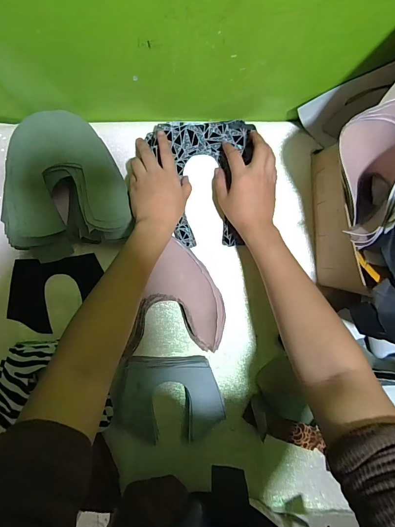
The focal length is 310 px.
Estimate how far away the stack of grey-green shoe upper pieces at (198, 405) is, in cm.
47.7
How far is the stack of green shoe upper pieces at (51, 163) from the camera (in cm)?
45.3
